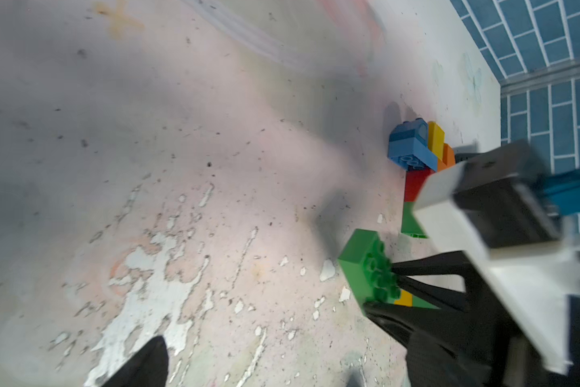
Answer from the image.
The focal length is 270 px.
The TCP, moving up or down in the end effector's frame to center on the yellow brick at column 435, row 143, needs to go 2.5 cm down.
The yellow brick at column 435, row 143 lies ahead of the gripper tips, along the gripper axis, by 26.7 cm.
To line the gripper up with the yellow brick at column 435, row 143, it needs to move 18.8 cm right.
